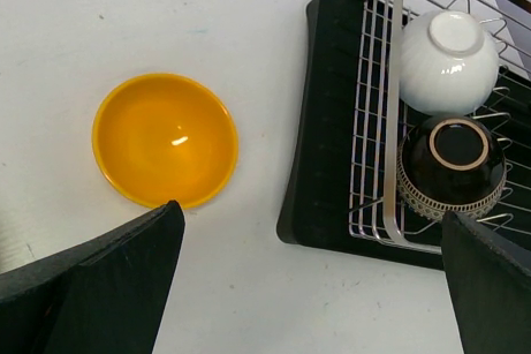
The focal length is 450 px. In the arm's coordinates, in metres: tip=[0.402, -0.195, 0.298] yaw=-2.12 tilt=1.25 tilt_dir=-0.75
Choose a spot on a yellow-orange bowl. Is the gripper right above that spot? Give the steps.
Yellow-orange bowl: pixel (165, 138)
Going straight down, the gripper lands at: (146, 271)
Gap right in the image ≈ -0.004 m
Gap up in the image ≈ 0.109 m
Image right, in the arm's axes = (cos(yaw), sin(yaw)) = (cos(-2.12), sin(-2.12)) = (-0.522, -0.853)
Image up, in the arm's axes = (-sin(yaw), cos(yaw)) = (0.853, -0.522)
Move = gap right * image right + gap up * image up = -0.004 * (-0.522, -0.853) + 0.109 * (0.853, -0.522) = (0.095, -0.053) m
Target = tip + move = (0.402, -0.195) + (0.095, -0.053) = (0.497, -0.248) m
Distance to move = sqrt(0.095^2 + (-0.053)^2) = 0.109 m
Lined up (within 0.02 m)? 0.109 >= 0.02, so no
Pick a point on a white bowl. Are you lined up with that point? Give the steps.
White bowl: pixel (449, 54)
Going straight down, the gripper lands at: (146, 271)
Gap right in the image ≈ 0.221 m
Gap up in the image ≈ 0.204 m
Image right, in the arm's axes = (cos(yaw), sin(yaw)) = (cos(-2.12), sin(-2.12)) = (-0.522, -0.853)
Image up, in the arm's axes = (-sin(yaw), cos(yaw)) = (0.853, -0.522)
Move = gap right * image right + gap up * image up = 0.221 * (-0.522, -0.853) + 0.204 * (0.853, -0.522) = (0.059, -0.295) m
Target = tip + move = (0.402, -0.195) + (0.059, -0.295) = (0.461, -0.490) m
Distance to move = sqrt(0.059^2 + (-0.295)^2) = 0.301 m
Lined up (within 0.02 m)? 0.301 >= 0.02, so no
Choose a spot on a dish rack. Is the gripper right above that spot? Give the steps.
Dish rack: pixel (395, 0)
Going straight down, the gripper lands at: (146, 271)
Gap right in the image ≈ 0.158 m
Gap up in the image ≈ 0.240 m
Image right, in the arm's axes = (cos(yaw), sin(yaw)) = (cos(-2.12), sin(-2.12)) = (-0.522, -0.853)
Image up, in the arm's axes = (-sin(yaw), cos(yaw)) = (0.853, -0.522)
Move = gap right * image right + gap up * image up = 0.158 * (-0.522, -0.853) + 0.240 * (0.853, -0.522) = (0.122, -0.260) m
Target = tip + move = (0.402, -0.195) + (0.122, -0.260) = (0.524, -0.455) m
Distance to move = sqrt(0.122^2 + (-0.260)^2) = 0.287 m
Lined up (within 0.02 m)? 0.287 >= 0.02, so no
